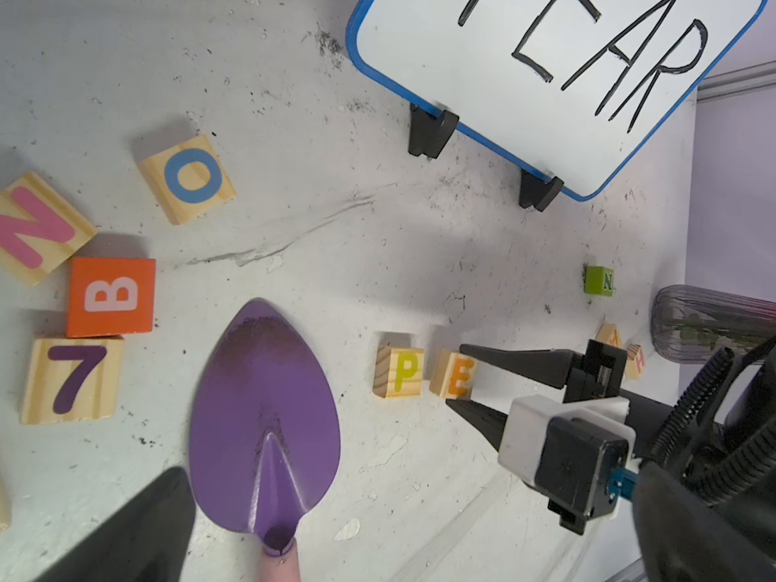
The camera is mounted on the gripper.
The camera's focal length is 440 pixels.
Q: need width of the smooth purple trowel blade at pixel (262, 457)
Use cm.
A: roughly 7.7 cm
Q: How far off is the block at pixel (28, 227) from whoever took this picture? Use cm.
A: roughly 16.2 cm
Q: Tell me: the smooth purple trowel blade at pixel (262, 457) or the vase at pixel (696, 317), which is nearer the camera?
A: the smooth purple trowel blade
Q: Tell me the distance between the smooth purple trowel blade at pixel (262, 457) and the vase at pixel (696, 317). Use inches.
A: roughly 23.3 in
